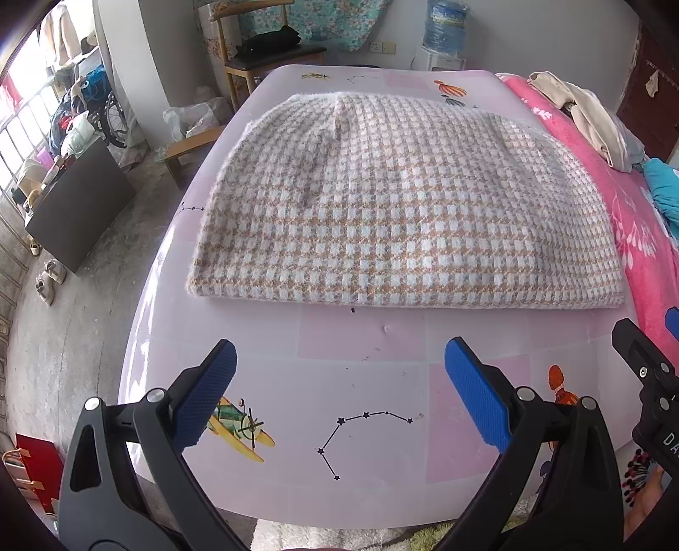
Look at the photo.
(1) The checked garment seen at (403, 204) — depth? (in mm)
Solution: approx. 200 millimeters
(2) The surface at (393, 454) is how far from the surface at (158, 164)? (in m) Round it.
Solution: approx. 1.63 meters
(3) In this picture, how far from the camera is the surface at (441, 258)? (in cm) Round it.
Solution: approx. 18 centimeters
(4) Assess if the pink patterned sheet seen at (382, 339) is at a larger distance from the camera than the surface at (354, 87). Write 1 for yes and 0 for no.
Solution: 0
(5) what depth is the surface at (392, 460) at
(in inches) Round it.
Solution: approx. 6 inches
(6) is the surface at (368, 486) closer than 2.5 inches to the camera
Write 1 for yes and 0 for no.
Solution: 0
